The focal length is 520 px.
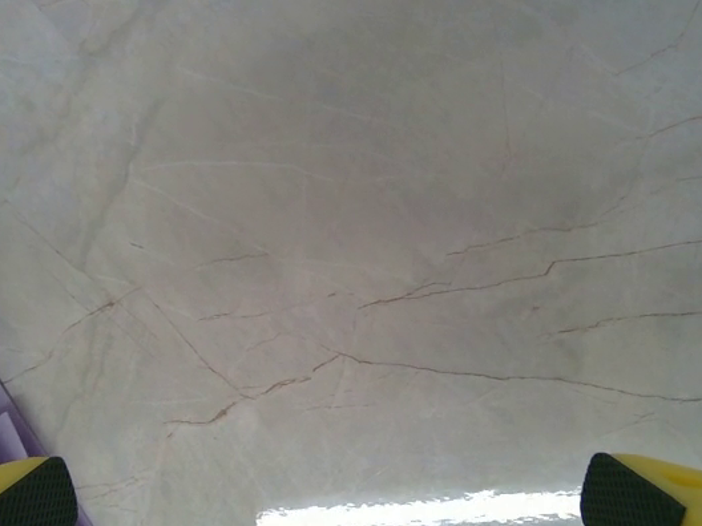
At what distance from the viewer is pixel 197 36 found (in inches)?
6.10

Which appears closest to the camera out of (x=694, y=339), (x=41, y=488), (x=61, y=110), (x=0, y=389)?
(x=41, y=488)

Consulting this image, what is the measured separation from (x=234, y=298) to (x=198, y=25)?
0.269 ft

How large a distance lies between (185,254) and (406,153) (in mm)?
75

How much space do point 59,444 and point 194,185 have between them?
4.49 inches

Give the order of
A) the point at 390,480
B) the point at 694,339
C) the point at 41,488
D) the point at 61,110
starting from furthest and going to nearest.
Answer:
the point at 61,110
the point at 390,480
the point at 694,339
the point at 41,488

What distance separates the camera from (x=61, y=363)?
183 millimetres

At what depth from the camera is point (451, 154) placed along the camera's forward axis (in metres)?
0.14

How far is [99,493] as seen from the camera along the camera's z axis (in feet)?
0.60

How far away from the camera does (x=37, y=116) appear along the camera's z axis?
17.6cm

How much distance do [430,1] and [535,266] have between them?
2.82 inches

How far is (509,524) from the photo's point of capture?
140mm

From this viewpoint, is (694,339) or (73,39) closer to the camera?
(694,339)

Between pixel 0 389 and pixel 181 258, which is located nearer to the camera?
pixel 181 258

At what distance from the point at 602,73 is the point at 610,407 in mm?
80

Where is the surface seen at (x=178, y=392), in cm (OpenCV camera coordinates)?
(-5.7, 4.3, 16.8)

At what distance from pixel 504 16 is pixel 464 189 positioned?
42mm

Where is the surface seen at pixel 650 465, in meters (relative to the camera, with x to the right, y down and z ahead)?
(0.048, 0.033, 0.085)

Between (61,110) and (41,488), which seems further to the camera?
(61,110)

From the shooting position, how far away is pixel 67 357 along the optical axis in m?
0.18

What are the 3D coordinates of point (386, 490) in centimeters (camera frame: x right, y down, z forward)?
(1.0, 6.6, 15.0)

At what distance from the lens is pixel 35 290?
0.18 metres

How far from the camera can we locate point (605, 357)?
0.13m
